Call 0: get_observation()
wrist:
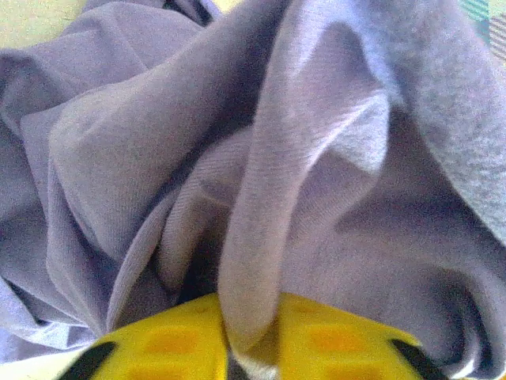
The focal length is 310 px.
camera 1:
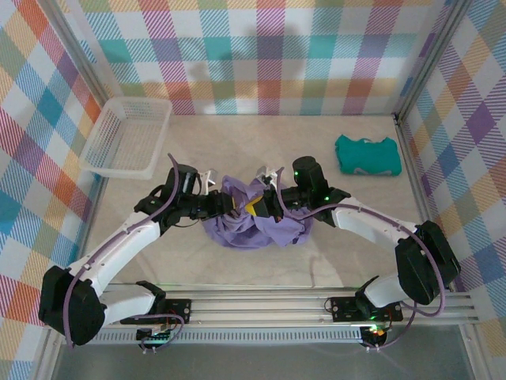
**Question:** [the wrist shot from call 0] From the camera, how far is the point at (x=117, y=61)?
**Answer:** That's 0.191 meters.

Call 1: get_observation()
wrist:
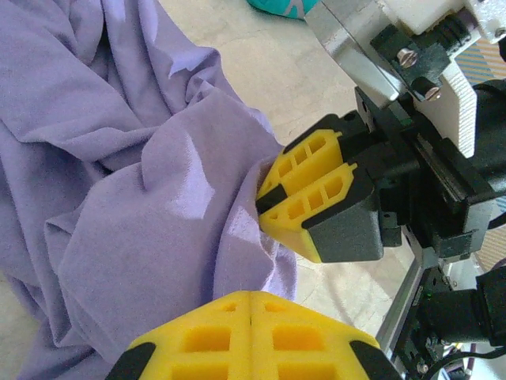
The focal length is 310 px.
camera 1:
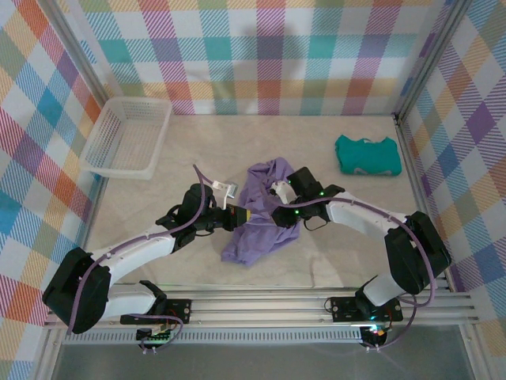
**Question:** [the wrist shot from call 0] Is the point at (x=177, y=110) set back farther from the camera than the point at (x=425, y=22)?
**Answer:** yep

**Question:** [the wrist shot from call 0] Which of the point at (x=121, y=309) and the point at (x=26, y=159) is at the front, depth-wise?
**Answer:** Looks like the point at (x=121, y=309).

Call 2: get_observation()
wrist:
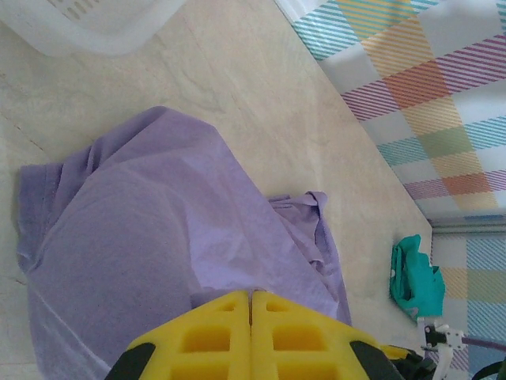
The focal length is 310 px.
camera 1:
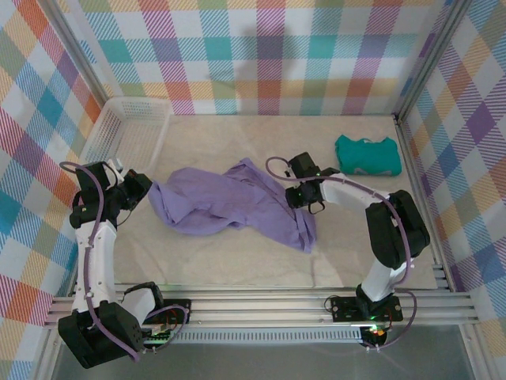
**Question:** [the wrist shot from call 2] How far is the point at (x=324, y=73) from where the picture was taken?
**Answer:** The camera is 0.582 meters from the point at (x=324, y=73).

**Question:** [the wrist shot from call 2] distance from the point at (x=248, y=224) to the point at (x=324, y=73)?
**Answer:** 0.381 meters or so.

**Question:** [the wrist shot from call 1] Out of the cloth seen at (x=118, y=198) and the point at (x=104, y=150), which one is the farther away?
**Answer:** The more distant is the point at (x=104, y=150).

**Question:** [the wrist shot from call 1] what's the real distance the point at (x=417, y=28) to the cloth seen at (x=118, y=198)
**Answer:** Estimated: 0.123 meters.

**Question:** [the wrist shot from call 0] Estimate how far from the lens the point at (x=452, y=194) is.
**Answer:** Roughly 0.093 meters from the viewpoint.

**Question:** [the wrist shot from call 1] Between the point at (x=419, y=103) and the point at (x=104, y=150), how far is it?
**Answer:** They're about 0.153 meters apart.

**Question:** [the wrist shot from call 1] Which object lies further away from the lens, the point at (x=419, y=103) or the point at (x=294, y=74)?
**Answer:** The point at (x=294, y=74) lies farther out.

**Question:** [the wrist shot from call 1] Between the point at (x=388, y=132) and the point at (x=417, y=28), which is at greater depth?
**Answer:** The point at (x=388, y=132) is the farther one.

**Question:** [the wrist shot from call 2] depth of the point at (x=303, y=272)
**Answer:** Close to 0.379 meters.

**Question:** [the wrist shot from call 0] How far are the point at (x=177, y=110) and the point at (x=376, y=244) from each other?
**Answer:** Somewhere around 0.076 meters.

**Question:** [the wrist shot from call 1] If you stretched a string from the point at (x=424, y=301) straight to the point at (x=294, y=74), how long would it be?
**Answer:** Close to 0.350 meters.

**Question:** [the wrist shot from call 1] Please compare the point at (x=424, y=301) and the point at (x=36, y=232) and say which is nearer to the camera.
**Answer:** I'd say the point at (x=36, y=232).

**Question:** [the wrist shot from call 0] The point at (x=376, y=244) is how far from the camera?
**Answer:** The camera is 0.103 meters from the point at (x=376, y=244).

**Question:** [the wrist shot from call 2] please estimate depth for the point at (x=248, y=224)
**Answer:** 0.342 meters or so.

